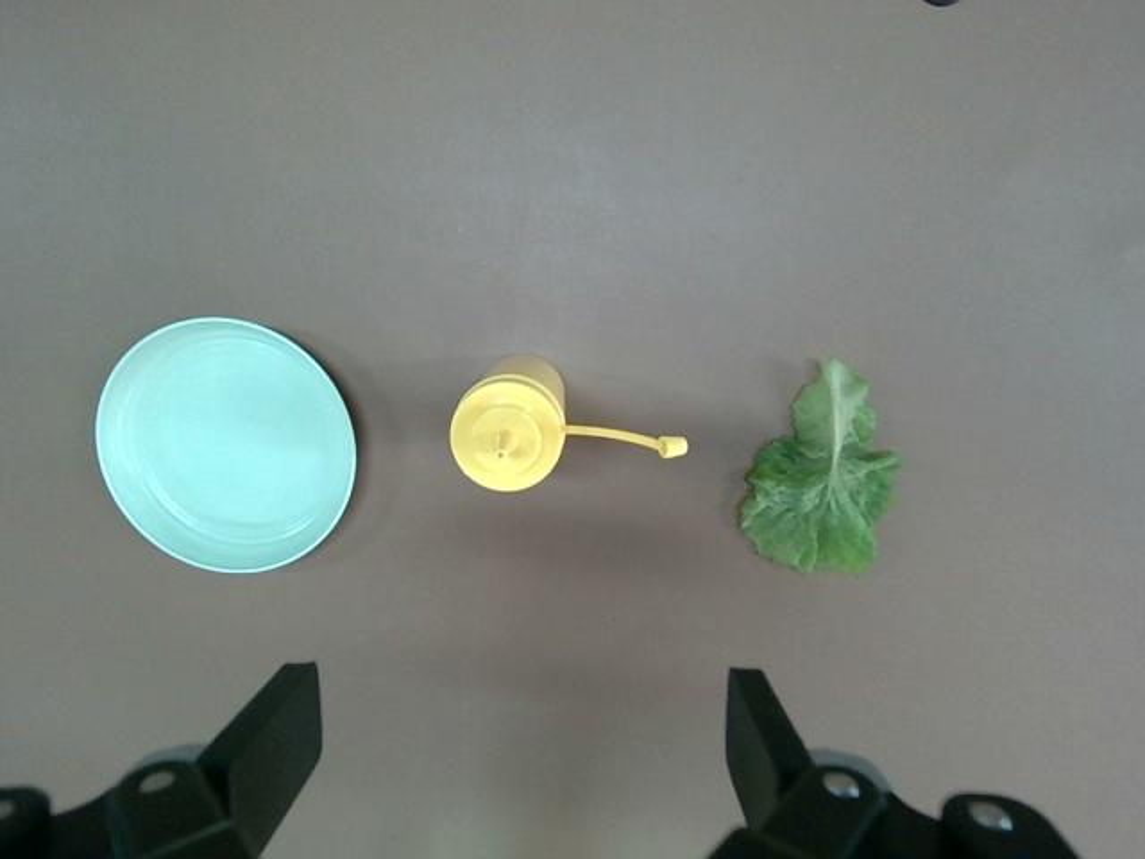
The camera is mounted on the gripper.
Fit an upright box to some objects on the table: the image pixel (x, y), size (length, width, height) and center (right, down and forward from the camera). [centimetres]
1. green lettuce leaf: [818, 496]; [15.9, 10.7, 2.7]; [19.7, 3.3, 53.0] cm
2. light blue plate: [222, 442]; [19.5, 19.0, 2.3]; [-26.6, 1.4, 53.8] cm

